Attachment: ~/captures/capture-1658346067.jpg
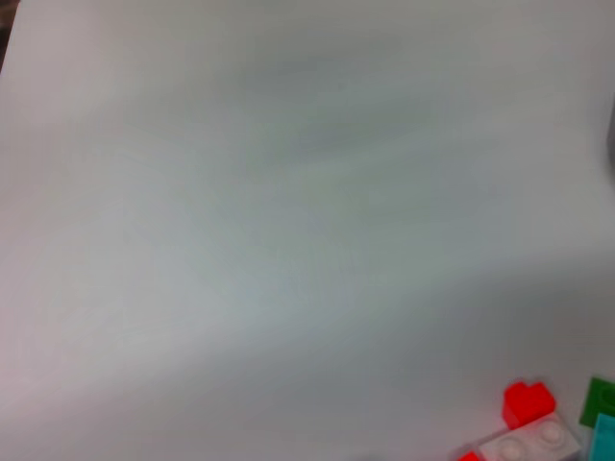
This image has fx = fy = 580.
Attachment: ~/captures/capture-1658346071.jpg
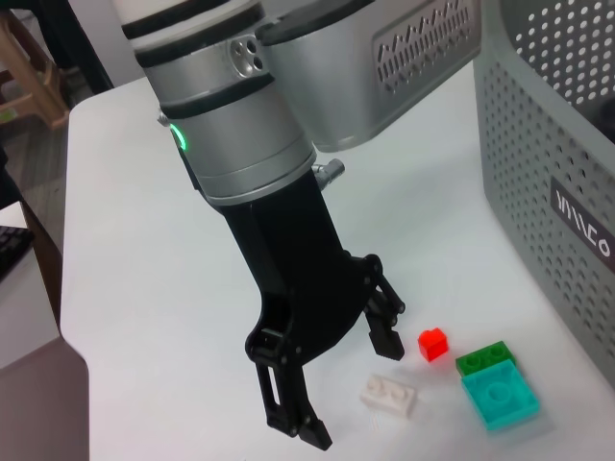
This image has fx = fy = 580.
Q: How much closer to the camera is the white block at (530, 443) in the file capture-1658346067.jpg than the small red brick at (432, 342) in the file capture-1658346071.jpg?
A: 15.3 centimetres
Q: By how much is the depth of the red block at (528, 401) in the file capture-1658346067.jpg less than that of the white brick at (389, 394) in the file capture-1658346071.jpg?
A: 14.9 centimetres
